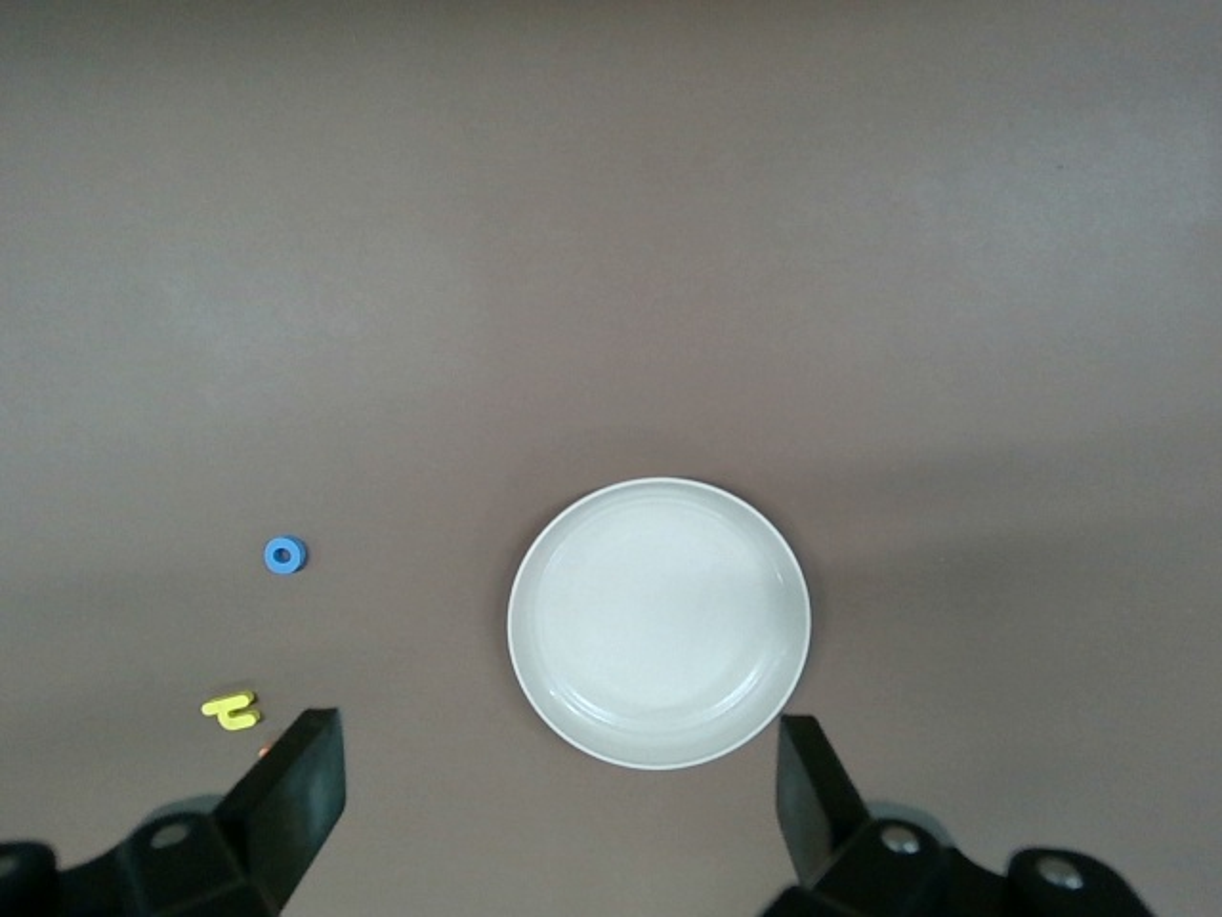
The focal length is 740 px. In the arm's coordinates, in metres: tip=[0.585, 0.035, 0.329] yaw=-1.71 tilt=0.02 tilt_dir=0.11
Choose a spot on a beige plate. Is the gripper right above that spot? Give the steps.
Beige plate: at (659, 619)
Spot straight below the gripper: (596, 504)
Gap right in the image ≈ 0.042 m
Gap up in the image ≈ -0.082 m
Image right, in the arm's axes = (cos(yaw), sin(yaw)) = (cos(-1.71), sin(-1.71)) = (-0.139, -0.990)
Image up, in the arm's axes = (-sin(yaw), cos(yaw)) = (0.990, -0.139)
Move = gap right × image right + gap up × image up = 0.042 × (-0.139, -0.990) + (-0.082) × (0.990, -0.139) = (-0.087, -0.030) m
New position = tip + move = (0.585, 0.035) + (-0.087, -0.030) = (0.498, 0.005) m
Distance to move = √((-0.087)² + (-0.030)²) = 0.092 m
Lined up (within 0.02 m)? 0.092 ≥ 0.02, so no
